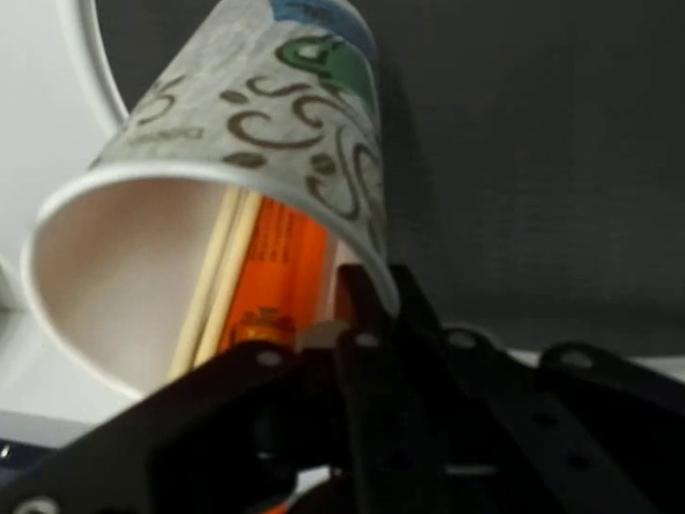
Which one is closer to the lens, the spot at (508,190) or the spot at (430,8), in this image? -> spot at (430,8)
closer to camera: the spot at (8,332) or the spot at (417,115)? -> spot at (417,115)
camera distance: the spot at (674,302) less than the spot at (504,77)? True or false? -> false
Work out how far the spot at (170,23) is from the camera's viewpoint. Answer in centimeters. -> 31.6
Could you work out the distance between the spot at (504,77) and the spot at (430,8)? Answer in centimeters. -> 4.6
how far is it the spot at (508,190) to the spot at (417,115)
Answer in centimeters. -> 6.5
